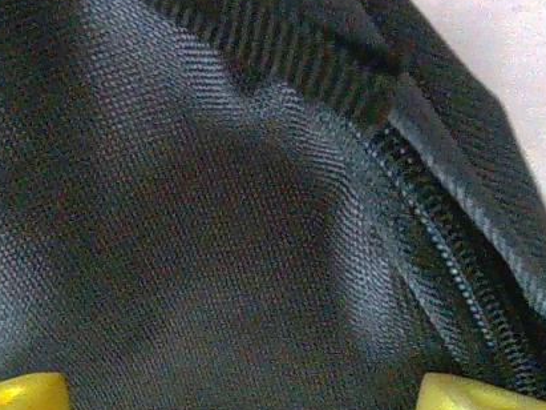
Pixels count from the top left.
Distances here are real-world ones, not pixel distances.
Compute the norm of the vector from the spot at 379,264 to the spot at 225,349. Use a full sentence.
The distance separating the spot at 379,264 and the spot at 225,349 is roughly 3.5 cm.

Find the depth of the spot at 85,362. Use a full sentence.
From the viewpoint of this photo, the spot at 85,362 is 10.5 cm away.

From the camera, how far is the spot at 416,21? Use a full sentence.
Relative to the camera, the spot at 416,21 sits at a depth of 8.9 cm.

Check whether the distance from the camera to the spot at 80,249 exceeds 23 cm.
Nope.

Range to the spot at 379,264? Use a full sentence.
Measured from the camera, the spot at 379,264 is 9.6 cm away.

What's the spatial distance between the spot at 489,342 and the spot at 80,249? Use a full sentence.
Measured in 3D, the distance from the spot at 489,342 to the spot at 80,249 is 7.6 cm.

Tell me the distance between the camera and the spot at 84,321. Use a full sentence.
The range from the camera to the spot at 84,321 is 10.2 cm.

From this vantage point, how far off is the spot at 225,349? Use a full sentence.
The estimated depth of the spot at 225,349 from the camera is 10.3 cm.

